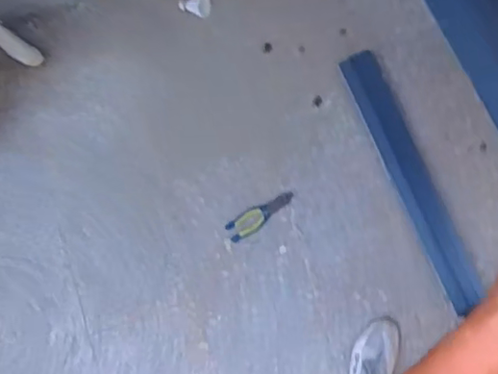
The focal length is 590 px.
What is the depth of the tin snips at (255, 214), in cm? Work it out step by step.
Edge pixels: (227, 236), (294, 194)
Actual size ≈ 19.6 cm
Size in the image = sqrt((294 - 227)^2 + (236 - 194)^2) = 79 px
Distance = focal length * actual size / size in the image = 590 * 19.6 / 79 = 146.4 cm
